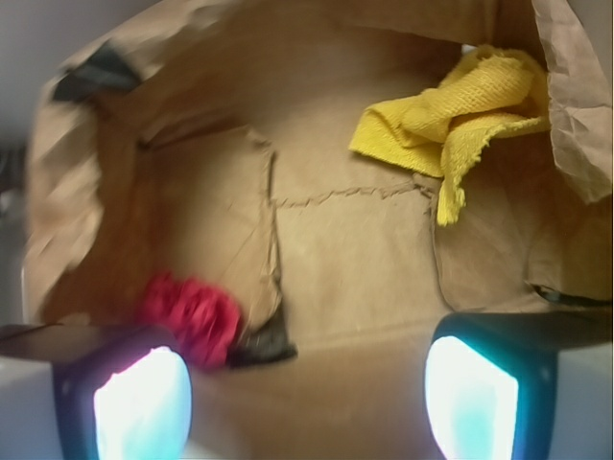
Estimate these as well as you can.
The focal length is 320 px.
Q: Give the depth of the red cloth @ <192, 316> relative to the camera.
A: About 17.7 cm.
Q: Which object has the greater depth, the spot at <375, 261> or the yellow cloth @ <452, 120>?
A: Looks like the spot at <375, 261>.
